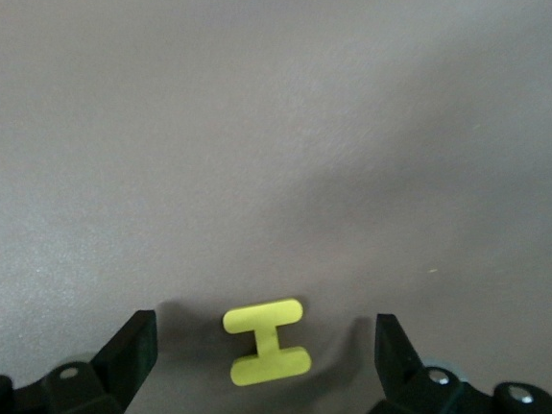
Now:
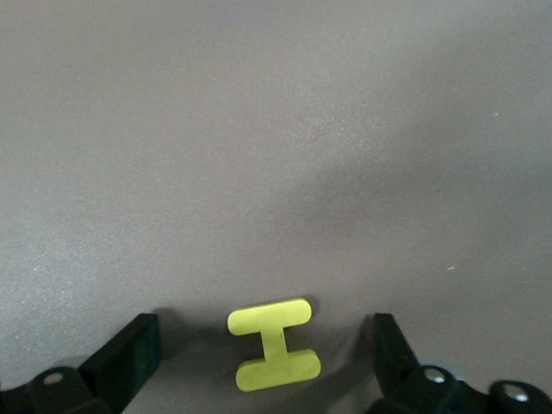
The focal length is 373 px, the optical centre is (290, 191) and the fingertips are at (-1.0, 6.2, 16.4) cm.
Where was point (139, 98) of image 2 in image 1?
[139, 106]
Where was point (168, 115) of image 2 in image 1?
[167, 123]
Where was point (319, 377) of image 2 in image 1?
[309, 372]
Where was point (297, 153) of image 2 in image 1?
[290, 161]
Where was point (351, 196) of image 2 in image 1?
[341, 203]
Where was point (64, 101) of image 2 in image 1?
[66, 108]
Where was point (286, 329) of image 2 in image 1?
[278, 327]
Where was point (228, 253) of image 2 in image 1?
[223, 255]
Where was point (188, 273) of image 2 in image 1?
[186, 274]
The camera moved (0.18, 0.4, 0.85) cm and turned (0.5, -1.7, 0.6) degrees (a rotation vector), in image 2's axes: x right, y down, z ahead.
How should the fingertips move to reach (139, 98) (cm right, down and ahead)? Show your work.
Same point in image 1: (139, 106)
Lens distortion: small
Without the rotation = (139, 106) rotated by (-0.5, 1.7, -0.6) degrees = (151, 112)
Parallax in y = 112 - 98 = 14 px
Pixels from centre = 112 - 191 = -79 px
Depth = (focal length × move down - pixels from centre × move ahead) / parallax = (373 × 0.4 - (-79) × 0.85) / 14 = (149.2 - (-67.15)) / 14 = 216.35 / 14 = 15.5 cm
Right of the camera = (x - centre x) × depth / focal length = (139 - 290) × 15.5 / 373 = -6.3 cm
Down from the camera = (y - centre y) × depth / focal length = (98 - 191) × 15.5 / 373 = -3.9 cm
Offset = (right, down, depth) - fingertips = (-6.3, -3.9, 15.5) - (-1.0, 6.2, 16.4) = (-5.3, -10.1, -0.9) cm
Between the fingers? no
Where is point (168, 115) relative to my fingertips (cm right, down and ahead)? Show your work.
Same point in image 1: (167, 123)
Lens distortion: small
Without the rotation = (167, 123) rotated by (-0.5, 1.7, -0.6) degrees = (179, 128)
Parallax in y = 128 - 115 = 13 px
Pixels from centre = 128 - 191 = -63 px
Depth = (focal length × move down - pixels from centre × move ahead) / parallax = (373 × 0.4 - (-63) × 0.85) / 13 = (149.2 - (-53.55)) / 13 = 202.75 / 13 = 15.6 cm
Right of the camera = (x - centre x) × depth / focal length = (168 - 290) × 15.6 / 373 = -5.1 cm
Down from the camera = (y - centre y) × depth / focal length = (115 - 191) × 15.6 / 373 = -3.2 cm
Offset = (right, down, depth) - fingertips = (-5.1, -3.2, 15.6) - (-1.0, 6.2, 16.4) = (-4.1, -9.4, -0.8) cm
Between the fingers? no
